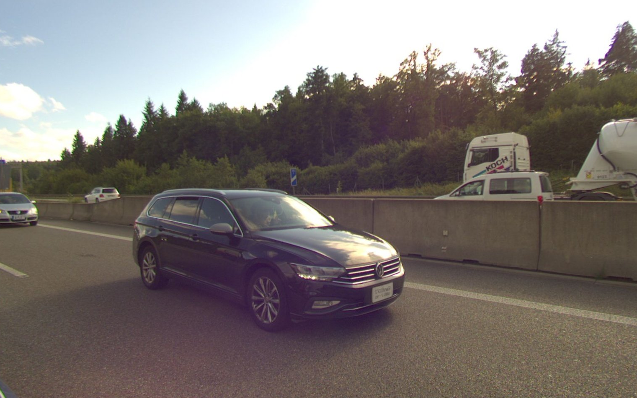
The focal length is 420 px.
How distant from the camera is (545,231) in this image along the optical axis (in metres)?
7.00

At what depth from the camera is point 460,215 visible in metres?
8.02

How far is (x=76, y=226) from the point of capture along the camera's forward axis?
18438 mm

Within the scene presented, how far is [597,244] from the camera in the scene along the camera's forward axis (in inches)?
256

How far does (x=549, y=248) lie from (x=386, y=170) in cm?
3864

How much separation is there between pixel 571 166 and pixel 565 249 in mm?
12071

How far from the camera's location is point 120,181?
68456mm

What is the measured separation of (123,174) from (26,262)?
6625cm

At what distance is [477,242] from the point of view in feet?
25.6

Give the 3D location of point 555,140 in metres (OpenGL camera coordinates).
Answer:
(9.31, 2.25, -16.04)

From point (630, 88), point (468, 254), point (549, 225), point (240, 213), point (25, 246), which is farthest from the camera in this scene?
point (630, 88)

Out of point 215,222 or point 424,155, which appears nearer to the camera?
point 215,222

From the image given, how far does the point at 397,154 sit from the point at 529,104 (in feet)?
73.1

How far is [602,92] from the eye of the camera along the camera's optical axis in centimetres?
4597

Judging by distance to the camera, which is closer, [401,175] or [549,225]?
[549,225]

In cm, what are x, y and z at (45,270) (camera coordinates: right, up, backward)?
(-518, -131, -814)

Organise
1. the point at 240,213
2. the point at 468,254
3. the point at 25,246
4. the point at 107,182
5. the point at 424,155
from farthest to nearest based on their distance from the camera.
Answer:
the point at 107,182 > the point at 424,155 > the point at 25,246 > the point at 468,254 > the point at 240,213

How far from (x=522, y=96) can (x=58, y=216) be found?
183ft

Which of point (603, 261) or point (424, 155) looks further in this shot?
point (424, 155)

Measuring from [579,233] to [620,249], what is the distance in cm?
58

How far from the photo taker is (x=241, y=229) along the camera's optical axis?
20.3ft

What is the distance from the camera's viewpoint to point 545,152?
16095mm

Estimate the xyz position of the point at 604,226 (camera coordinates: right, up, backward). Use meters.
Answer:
(4.46, -0.42, -6.41)
